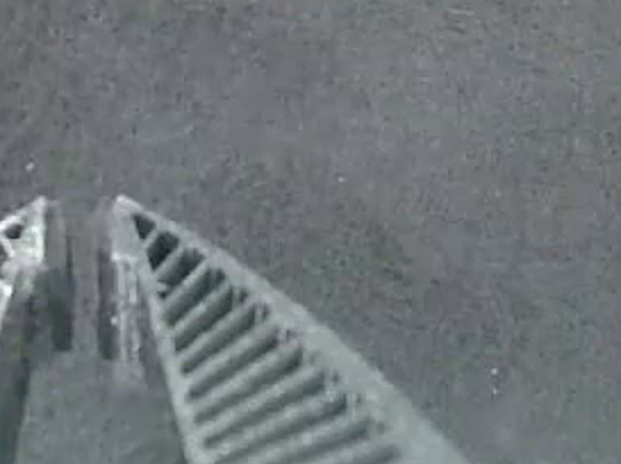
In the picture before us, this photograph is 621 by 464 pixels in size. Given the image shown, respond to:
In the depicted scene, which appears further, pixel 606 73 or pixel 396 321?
pixel 606 73

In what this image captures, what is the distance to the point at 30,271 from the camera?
11.9 centimetres

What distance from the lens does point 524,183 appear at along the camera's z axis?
0.666 ft

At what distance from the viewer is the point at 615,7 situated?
21.8 cm

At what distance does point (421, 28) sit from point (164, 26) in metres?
0.05

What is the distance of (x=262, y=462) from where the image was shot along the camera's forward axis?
0.314 ft

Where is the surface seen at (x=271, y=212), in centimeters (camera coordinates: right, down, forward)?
(-0.7, -0.3, 18.7)

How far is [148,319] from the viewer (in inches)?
4.57

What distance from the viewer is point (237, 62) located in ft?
0.63

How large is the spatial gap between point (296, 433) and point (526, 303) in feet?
0.35

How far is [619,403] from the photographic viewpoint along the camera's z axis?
0.20 meters

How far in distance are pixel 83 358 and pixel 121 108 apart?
4.6cm

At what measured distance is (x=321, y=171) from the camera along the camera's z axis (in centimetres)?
19.2

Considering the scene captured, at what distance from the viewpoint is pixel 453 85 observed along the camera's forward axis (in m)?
0.20

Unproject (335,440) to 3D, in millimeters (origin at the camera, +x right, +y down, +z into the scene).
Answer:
(2, 19, 99)

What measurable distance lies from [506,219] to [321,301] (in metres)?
0.04

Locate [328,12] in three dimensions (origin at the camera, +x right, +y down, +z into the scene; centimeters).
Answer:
(0.4, -4.2, 19.9)

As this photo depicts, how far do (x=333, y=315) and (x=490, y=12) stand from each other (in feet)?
0.23

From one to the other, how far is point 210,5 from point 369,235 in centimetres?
5.2
